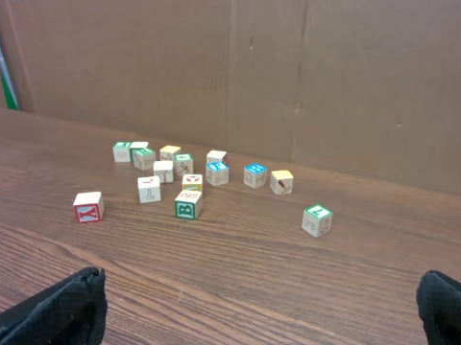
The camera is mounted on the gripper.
[request] To bring the small cube seen at x=89, y=200 to the teal-faced cube seen at x=255, y=172, should the robot move it toward the left or the right side of the image?
[reply] Right
[request] To get to the wooden cube seen at x=189, y=200, must the small cube seen at x=89, y=200 move right or left in the picture?
[reply] Right
